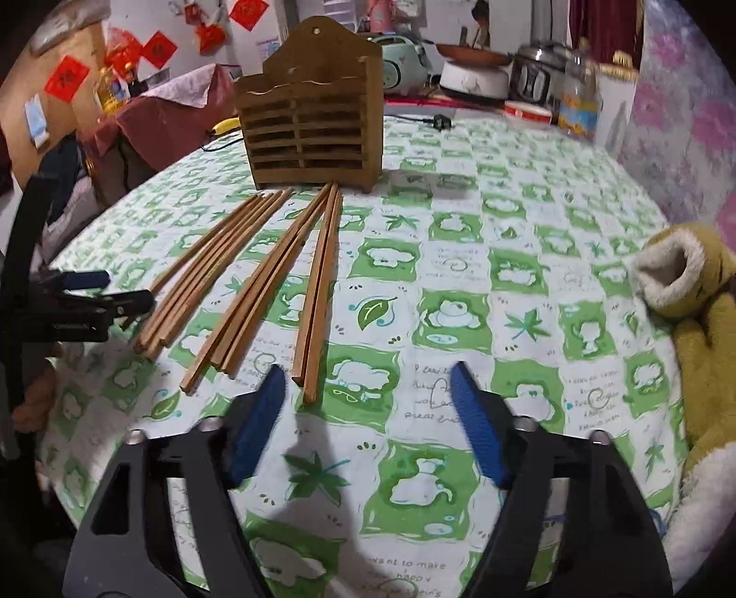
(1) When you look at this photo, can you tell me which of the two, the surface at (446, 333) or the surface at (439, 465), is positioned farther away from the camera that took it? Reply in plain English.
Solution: It's the surface at (446, 333).
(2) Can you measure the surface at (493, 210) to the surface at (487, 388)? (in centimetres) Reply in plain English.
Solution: Best guess: 17.3 centimetres.
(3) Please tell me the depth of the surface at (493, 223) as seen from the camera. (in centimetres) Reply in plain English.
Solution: It's roughly 21.8 centimetres from the lens.
